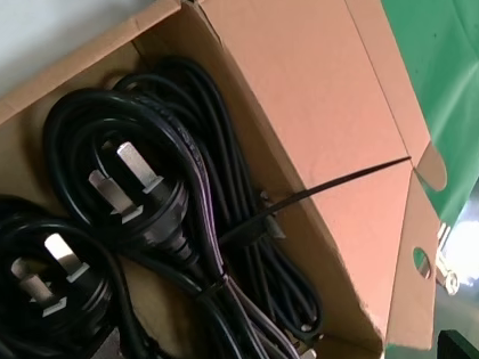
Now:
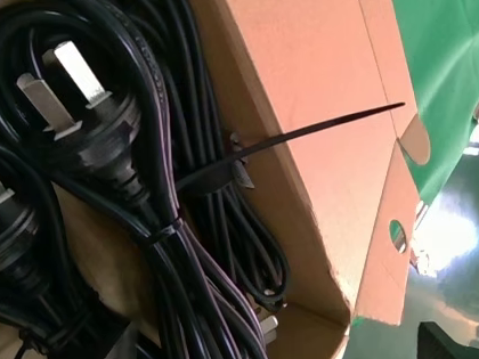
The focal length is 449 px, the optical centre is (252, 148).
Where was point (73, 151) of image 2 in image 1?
[139, 233]
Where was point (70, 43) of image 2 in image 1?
[128, 144]
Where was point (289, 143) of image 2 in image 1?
[312, 196]
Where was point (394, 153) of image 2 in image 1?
[411, 183]
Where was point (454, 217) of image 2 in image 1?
out of view
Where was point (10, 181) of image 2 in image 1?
[85, 257]
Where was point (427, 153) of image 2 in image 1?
[444, 178]
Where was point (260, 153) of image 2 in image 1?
[288, 207]
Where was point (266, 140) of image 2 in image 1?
[292, 196]
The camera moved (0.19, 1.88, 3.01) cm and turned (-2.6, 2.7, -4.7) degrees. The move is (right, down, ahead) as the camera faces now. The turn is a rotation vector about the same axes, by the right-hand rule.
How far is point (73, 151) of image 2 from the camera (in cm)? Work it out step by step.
Match in image 1: (139, 233)
Lens distortion: small
Without the rotation = (139, 233) rotated by (2.6, -2.7, 4.7) degrees = (111, 203)
Disparity in y = 203 − 151 = 52 px
Pixels from centre = 203 − 148 = 55 px
Depth = (focal length × move down − pixels from centre × move ahead) / disparity = (449 × 1.88 − 55 × 3.01) / 52 = (844.12 − 165.55) / 52 = 678.57 / 52 = 13.0 cm
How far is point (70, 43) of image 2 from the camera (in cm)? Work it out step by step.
Match in image 1: (128, 144)
Lens distortion: small
Without the rotation = (128, 144) rotated by (2.6, -2.7, 4.7) degrees = (106, 112)
Disparity in y = 112 − 43 = 69 px
Pixels from centre = 112 − 148 = -36 px
Depth = (focal length × move down − pixels from centre × move ahead) / disparity = (449 × 1.88 − (-36) × 3.01) / 69 = (844.12 − (-108.36)) / 69 = 952.48 / 69 = 13.8 cm
